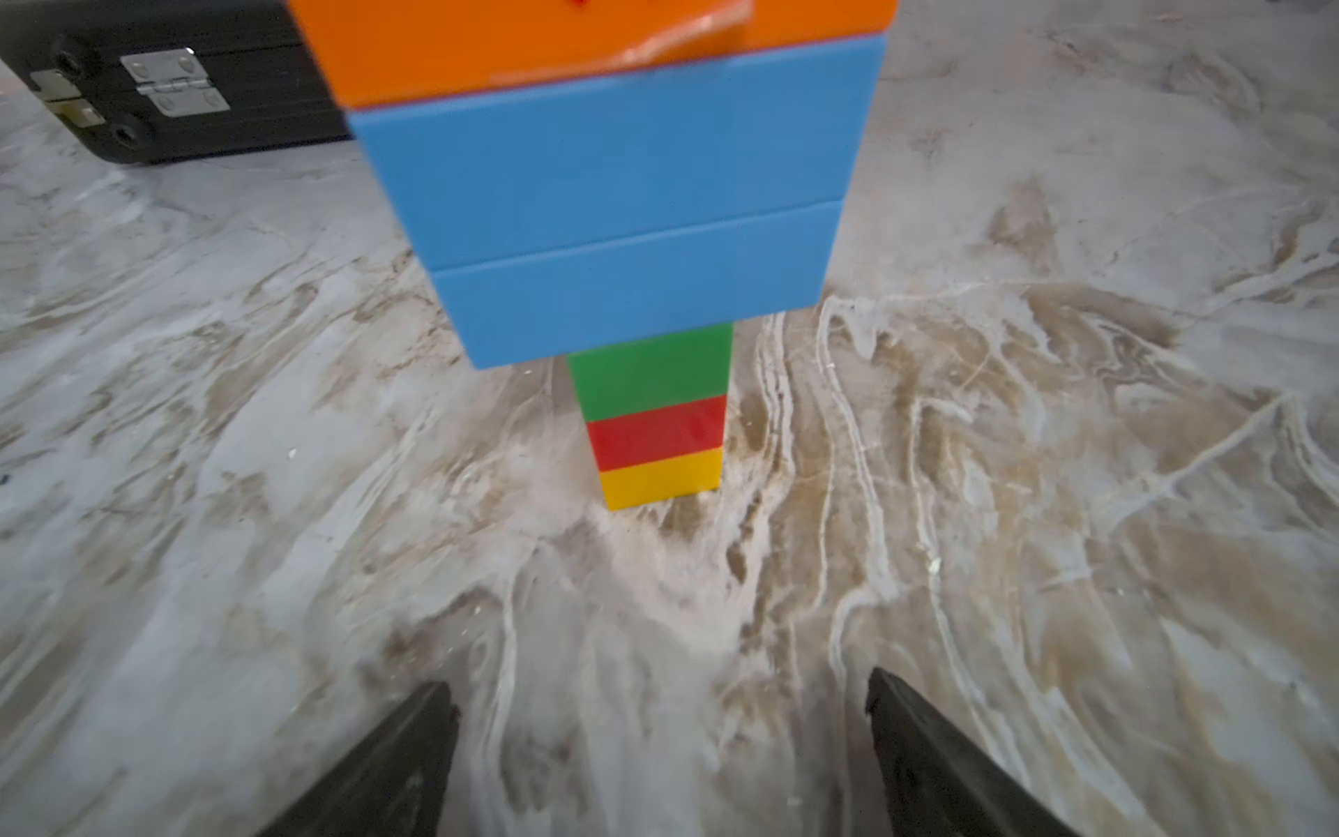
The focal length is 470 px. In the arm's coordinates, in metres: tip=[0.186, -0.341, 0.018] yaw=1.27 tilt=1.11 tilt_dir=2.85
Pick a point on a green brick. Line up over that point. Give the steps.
Green brick: pixel (667, 370)
Going straight down, the gripper lands at: (663, 709)
Error right in the image ≈ 0.003 m
Error up in the image ≈ 0.049 m
Image right, in the arm's axes = (cos(yaw), sin(yaw)) = (cos(1.27), sin(1.27)) = (0.296, 0.955)
Image up, in the arm's axes = (-sin(yaw), cos(yaw)) = (-0.955, 0.296)
Move = error right × image right + error up × image up = 0.003 × (0.296, 0.955) + 0.049 × (-0.955, 0.296) = (-0.046, 0.017) m
New position = tip + move = (0.186, -0.341) + (-0.046, 0.017) = (0.140, -0.324) m
Distance to move = √((-0.046)² + 0.017²) = 0.049 m
Lined up already (within 0.02 m)? 0.049 ≥ 0.02, so no
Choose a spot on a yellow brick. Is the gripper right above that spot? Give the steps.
Yellow brick: pixel (681, 475)
Going straight down, the gripper lands at: (663, 709)
Error right in the image ≈ 0.006 m
Error up in the image ≈ 0.049 m
Image right, in the arm's axes = (cos(yaw), sin(yaw)) = (cos(1.27), sin(1.27)) = (0.296, 0.955)
Image up, in the arm's axes = (-sin(yaw), cos(yaw)) = (-0.955, 0.296)
Move = error right × image right + error up × image up = 0.006 × (0.296, 0.955) + 0.049 × (-0.955, 0.296) = (-0.045, 0.020) m
New position = tip + move = (0.186, -0.341) + (-0.045, 0.020) = (0.141, -0.321) m
Distance to move = √((-0.045)² + 0.020²) = 0.049 m
Lined up (within 0.02 m)? 0.049 ≥ 0.02, so no
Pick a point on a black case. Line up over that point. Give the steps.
Black case: pixel (290, 85)
Going straight down, the gripper lands at: (663, 709)
Error right in the image ≈ -0.183 m
Error up in the image ≈ 0.256 m
Image right, in the arm's axes = (cos(yaw), sin(yaw)) = (cos(1.27), sin(1.27)) = (0.296, 0.955)
Image up, in the arm's axes = (-sin(yaw), cos(yaw)) = (-0.955, 0.296)
Move = error right × image right + error up × image up = -0.183 × (0.296, 0.955) + 0.256 × (-0.955, 0.296) = (-0.299, -0.099) m
New position = tip + move = (0.186, -0.341) + (-0.299, -0.099) = (-0.113, -0.440) m
Distance to move = √((-0.299)² + (-0.099)²) = 0.315 m
Lined up already (within 0.02 m)? 0.315 ≥ 0.02, so no
